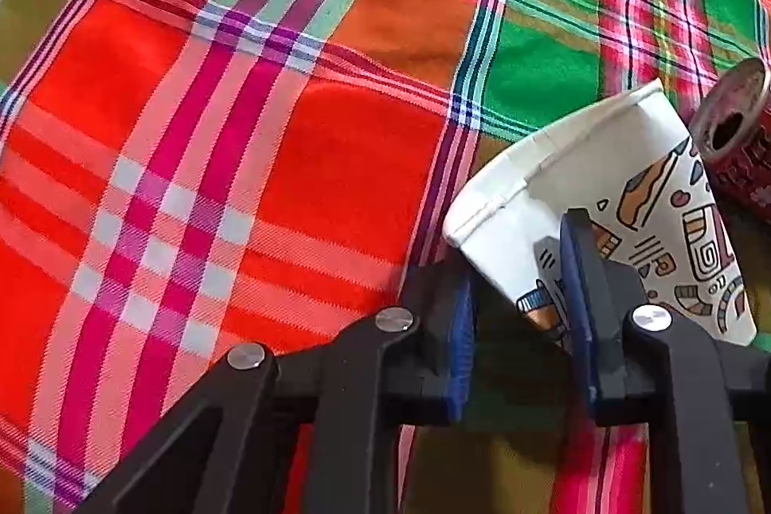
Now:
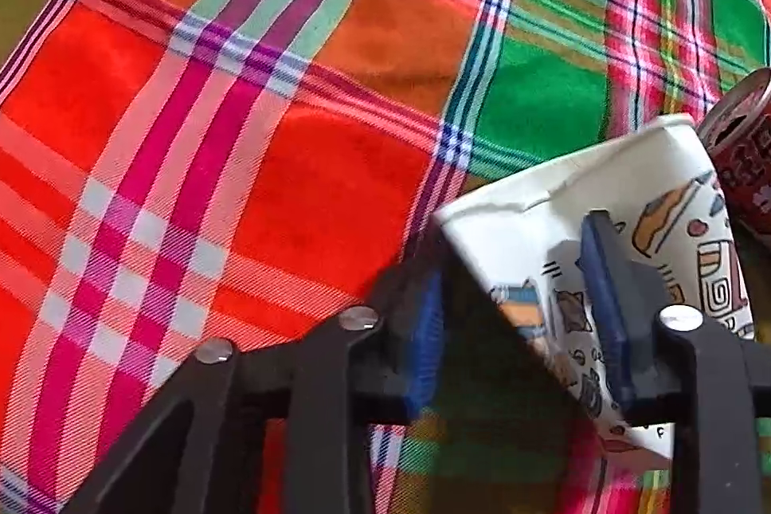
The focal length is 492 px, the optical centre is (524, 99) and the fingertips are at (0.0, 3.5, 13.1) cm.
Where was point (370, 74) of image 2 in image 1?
[382, 52]
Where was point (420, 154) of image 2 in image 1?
[431, 122]
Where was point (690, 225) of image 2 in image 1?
[673, 196]
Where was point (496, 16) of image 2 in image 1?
out of view
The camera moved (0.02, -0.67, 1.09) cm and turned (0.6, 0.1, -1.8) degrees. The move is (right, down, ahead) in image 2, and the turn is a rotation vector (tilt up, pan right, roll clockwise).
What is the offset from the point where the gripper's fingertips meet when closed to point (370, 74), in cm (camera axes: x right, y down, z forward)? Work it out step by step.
Match in image 1: (382, 52)
Lens distortion: small
With the camera's turn undone = (382, 52) rotated by (-0.6, -0.1, 1.8) degrees = (383, 53)
Disparity in y = 53 − 74 = -21 px
Pixels from centre = 53 − 99 = -46 px
Depth = (focal length × move down − pixels from centre × move ahead) / disparity = (492 × (-0.67) − (-46) × 1.09) / (-21) = (-329.64 − (-50.14)) / (-21) = -279.5 / (-21) = 13.3 cm
Right of the camera = (x − centre x) × depth / focal length = (370 − 524) × 13.3 / 492 = -4.2 cm
Down from the camera = (y − centre y) × depth / focal length = (74 − 99) × 13.3 / 492 = -0.7 cm
From the fingertips = (right, down, depth) − fingertips = (-4.2, -0.7, 13.3) − (0.0, 3.5, 13.1) = (-4.2, -4.2, 0.2) cm
If I closed now, would that point be between the fingertips? no
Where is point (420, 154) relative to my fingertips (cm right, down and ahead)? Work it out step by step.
Match in image 1: (431, 122)
Lens distortion: small
With the camera's turn undone = (431, 122) rotated by (-0.6, -0.1, 1.8) degrees = (429, 124)
Disparity in y = 124 − 154 = -30 px
Pixels from centre = 124 − 99 = 25 px
Depth = (focal length × move down − pixels from centre × move ahead) / disparity = (492 × (-0.67) − 25 × 1.09) / (-30) = (-329.64 − 27.25) / (-30) = -356.89 / (-30) = 11.9 cm
Right of the camera = (x − centre x) × depth / focal length = (420 − 524) × 11.9 / 492 = -2.5 cm
Down from the camera = (y − centre y) × depth / focal length = (154 − 99) × 11.9 / 492 = 1.3 cm
From the fingertips = (right, down, depth) − fingertips = (-2.5, 1.3, 11.9) − (0.0, 3.5, 13.1) = (-2.5, -2.2, -1.2) cm
If I closed now, would that point be between the fingertips? no
